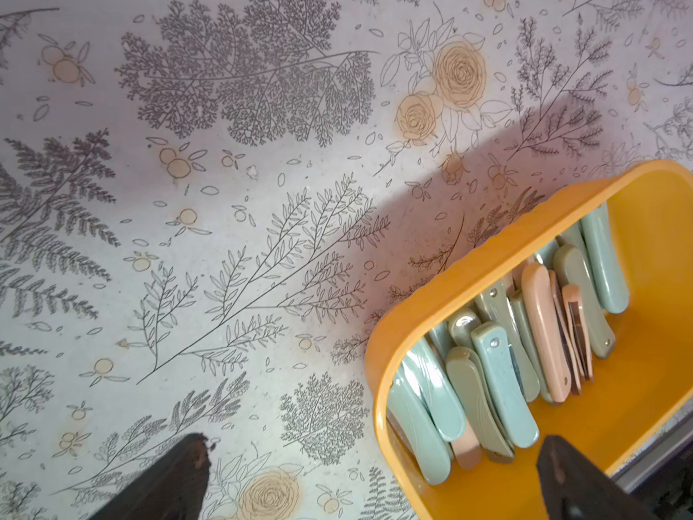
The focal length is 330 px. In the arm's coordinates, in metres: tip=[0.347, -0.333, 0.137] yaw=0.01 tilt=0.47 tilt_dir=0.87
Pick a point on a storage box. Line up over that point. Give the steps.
Storage box: pixel (485, 506)
Going straight down, the gripper lands at: (319, 317)
Offset right in the picture ≈ 0.107 m
Offset up in the picture ≈ -0.125 m
Picture right, in the arm's axes = (cos(yaw), sin(yaw)) = (cos(0.01), sin(0.01)) = (1.000, 0.010)
Picture up, in the arm's axes = (-sin(yaw), cos(yaw)) = (-0.010, 1.000)
Move = offset right * picture right + offset up * picture up = 0.107 * (1.000, 0.010) + (-0.125) * (-0.010, 1.000) = (0.108, -0.124) m
Target = tip + move = (0.347, -0.333) + (0.108, -0.124) = (0.455, -0.457) m
Length of the move = sqrt(0.108^2 + (-0.124)^2) = 0.164 m
Lined up to begin with (within 0.02 m)? 0.164 >= 0.02, so no
